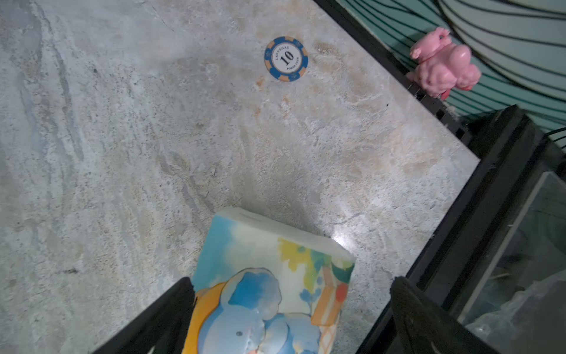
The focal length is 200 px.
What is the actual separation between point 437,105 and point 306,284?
22.5 centimetres

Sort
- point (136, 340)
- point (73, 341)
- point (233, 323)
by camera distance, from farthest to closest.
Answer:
point (73, 341) > point (233, 323) > point (136, 340)

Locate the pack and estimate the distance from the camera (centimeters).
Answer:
(263, 245), 12.3 centimeters

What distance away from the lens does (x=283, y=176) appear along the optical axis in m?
0.186

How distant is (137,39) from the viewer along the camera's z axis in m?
0.181

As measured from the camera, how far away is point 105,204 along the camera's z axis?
16.4 cm

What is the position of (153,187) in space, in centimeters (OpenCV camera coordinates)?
(-11.6, 1.0, 17.0)

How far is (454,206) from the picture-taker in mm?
205

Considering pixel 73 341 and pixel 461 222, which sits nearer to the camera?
pixel 73 341

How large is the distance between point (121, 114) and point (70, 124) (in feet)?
0.131

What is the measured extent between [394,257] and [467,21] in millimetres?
214

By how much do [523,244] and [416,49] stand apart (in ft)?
0.732

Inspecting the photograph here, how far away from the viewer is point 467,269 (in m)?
0.195

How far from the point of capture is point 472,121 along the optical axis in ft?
0.779

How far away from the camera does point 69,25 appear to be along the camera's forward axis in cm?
17.4

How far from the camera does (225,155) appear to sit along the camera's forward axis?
0.181 m

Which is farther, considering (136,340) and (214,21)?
(214,21)

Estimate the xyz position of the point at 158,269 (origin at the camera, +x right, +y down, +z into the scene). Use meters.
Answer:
(-0.108, 0.073, 0.164)
